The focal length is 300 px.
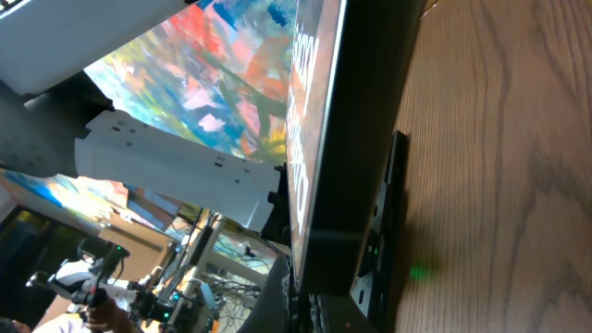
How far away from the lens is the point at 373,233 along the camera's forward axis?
0.378 metres

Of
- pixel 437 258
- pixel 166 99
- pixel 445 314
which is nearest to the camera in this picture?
pixel 445 314

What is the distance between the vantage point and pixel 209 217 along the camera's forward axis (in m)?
1.492

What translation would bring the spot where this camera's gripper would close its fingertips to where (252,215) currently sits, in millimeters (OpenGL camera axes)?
(-42, -18, -214)

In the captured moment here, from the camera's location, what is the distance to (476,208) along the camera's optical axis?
305 millimetres

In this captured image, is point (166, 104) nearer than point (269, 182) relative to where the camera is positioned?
No

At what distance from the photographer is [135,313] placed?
120.3cm

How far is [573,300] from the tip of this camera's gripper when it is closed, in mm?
229

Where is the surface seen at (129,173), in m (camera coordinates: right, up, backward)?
(-0.156, -0.008, -0.286)

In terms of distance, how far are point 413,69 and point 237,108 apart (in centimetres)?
73.4

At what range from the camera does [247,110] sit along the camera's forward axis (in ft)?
3.772

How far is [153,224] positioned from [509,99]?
249.3 centimetres

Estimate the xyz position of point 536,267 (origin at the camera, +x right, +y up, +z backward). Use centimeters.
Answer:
(19.0, -8.1, -23.3)

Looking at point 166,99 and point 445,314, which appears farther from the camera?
point 166,99

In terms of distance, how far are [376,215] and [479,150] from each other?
0.474 ft

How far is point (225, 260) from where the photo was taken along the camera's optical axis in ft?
5.022

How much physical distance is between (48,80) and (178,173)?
0.128m

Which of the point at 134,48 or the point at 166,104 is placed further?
the point at 166,104

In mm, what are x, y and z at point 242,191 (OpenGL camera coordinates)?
(-51, -28, -307)

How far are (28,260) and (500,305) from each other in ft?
20.037

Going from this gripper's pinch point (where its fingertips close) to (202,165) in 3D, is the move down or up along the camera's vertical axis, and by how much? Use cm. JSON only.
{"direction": "up", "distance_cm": 3.5}

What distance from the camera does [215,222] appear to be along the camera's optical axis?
1.485 metres

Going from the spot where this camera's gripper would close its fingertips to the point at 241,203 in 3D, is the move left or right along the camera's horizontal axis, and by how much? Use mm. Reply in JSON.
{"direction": "left", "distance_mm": 52}

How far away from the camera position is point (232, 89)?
42.37 inches

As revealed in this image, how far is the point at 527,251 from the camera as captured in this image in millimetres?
243

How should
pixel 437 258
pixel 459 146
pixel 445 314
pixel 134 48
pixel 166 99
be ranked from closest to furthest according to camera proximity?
pixel 445 314, pixel 437 258, pixel 459 146, pixel 134 48, pixel 166 99

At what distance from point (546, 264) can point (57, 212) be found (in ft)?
17.581
